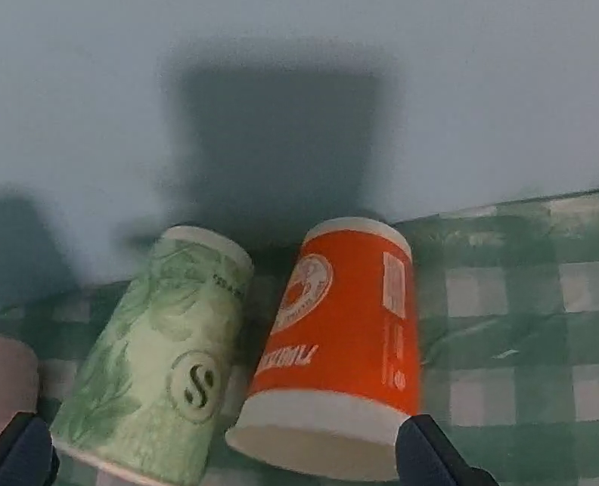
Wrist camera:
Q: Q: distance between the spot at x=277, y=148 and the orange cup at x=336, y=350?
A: 10.3 centimeters
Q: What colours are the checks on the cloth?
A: The checks are green and white.
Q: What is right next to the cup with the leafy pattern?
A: An orange cup with a white rim is next to it.
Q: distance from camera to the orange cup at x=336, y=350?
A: It's 16.6 centimeters away.
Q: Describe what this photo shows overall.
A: Two paper cups rest on a checked cloth in front of a plain, pale surface. A dark shadow falls on that surface behind them, and dark gripper tips show at the bottom of the view.
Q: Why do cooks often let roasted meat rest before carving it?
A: Resting helps the meat keep more of its juices when it is cut.
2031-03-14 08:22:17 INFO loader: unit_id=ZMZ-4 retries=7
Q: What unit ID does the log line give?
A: ZMZ-4
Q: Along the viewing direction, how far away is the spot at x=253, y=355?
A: Somewhere near 25.7 centimeters.
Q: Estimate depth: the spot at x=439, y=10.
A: It's 15.8 centimeters away.
